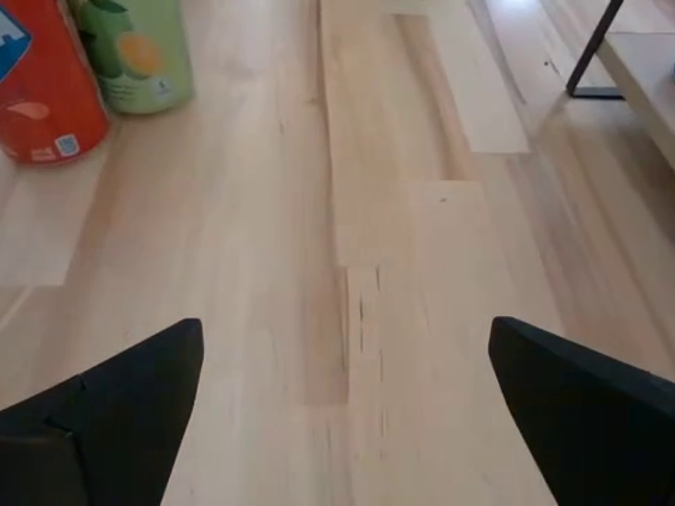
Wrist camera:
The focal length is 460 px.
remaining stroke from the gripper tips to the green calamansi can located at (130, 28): 7.2 inches.
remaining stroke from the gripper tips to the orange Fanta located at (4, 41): 5.2 inches.
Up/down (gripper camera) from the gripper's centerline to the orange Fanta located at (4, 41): Up.
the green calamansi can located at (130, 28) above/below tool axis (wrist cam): 3.4 inches up.
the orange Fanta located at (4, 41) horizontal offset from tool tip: 5.9 inches to the left.
